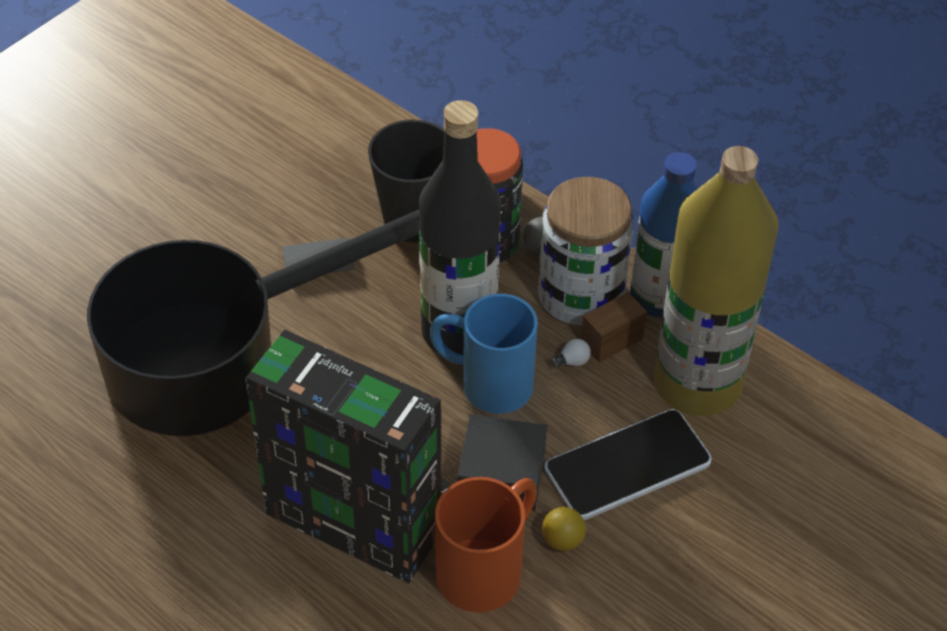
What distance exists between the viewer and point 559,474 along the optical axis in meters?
1.615

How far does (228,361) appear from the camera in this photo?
1.585m

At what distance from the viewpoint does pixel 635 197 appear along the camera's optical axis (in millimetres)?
2704

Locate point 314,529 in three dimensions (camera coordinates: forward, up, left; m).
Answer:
(1.565, -0.195, 0.145)

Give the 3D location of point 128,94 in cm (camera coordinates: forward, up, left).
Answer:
(194.3, 25.0, 38.9)

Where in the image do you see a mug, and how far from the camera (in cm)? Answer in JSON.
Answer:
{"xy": [492, 367], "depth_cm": 161.2}

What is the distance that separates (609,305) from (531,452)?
0.192m

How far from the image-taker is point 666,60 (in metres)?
2.905

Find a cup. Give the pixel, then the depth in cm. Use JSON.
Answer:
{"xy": [404, 160], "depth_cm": 180.5}

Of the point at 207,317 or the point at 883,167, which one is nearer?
the point at 207,317

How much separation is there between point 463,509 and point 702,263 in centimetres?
30.3

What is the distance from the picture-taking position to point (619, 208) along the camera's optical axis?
5.441 ft

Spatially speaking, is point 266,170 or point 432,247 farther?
point 266,170

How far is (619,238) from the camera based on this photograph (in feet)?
5.416

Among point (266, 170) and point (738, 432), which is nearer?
point (738, 432)

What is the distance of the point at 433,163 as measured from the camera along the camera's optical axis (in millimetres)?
1800

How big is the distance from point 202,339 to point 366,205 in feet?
0.800

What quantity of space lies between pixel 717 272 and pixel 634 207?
3.911ft

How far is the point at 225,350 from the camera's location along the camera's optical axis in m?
1.708
